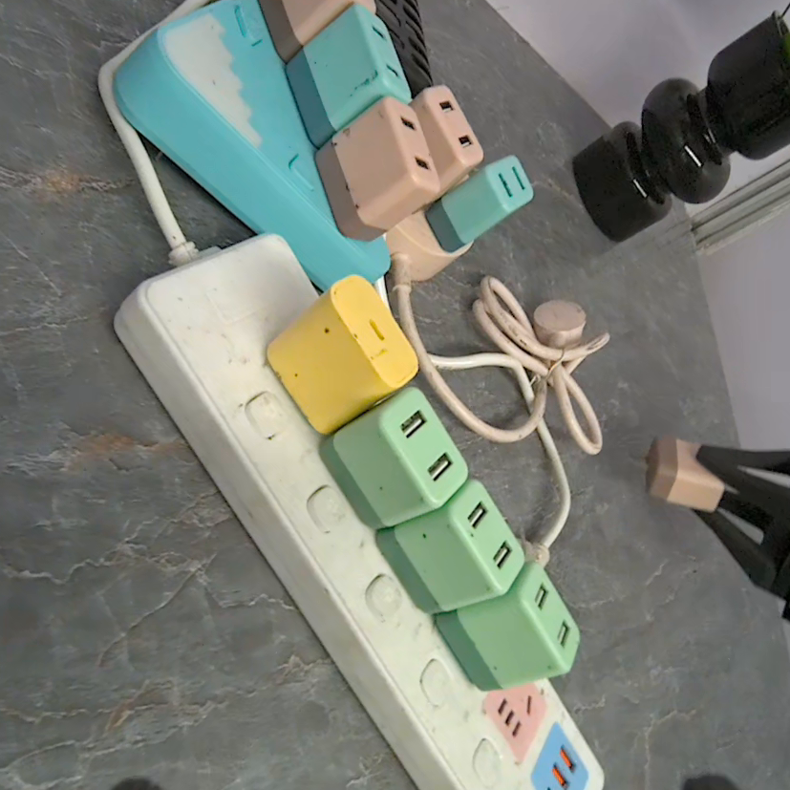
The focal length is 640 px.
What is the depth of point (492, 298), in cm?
40.7
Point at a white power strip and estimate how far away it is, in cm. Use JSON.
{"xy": [203, 318], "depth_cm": 24.1}
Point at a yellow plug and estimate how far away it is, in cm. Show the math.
Pixel: (343, 357)
Endpoints: (287, 389), (392, 319)
Span in the image = √((392 - 287)² + (389 - 319)²) = 126 px
Actual span ≈ 4.8 cm
Distance = focal length × actual span / span in the image = 640 × 4.8 / 126 = 24.4 cm
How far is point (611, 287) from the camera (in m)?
0.579
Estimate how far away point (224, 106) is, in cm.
25.5
